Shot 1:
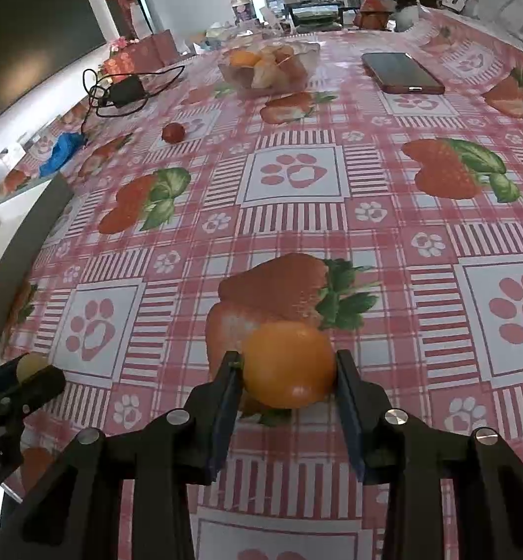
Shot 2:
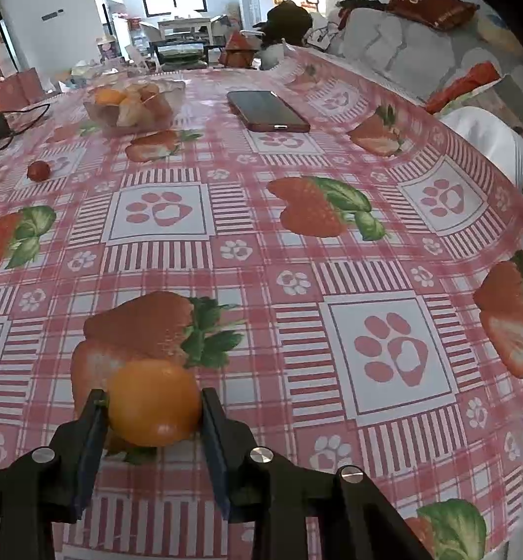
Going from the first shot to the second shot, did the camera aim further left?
No
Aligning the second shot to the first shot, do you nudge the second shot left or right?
Right
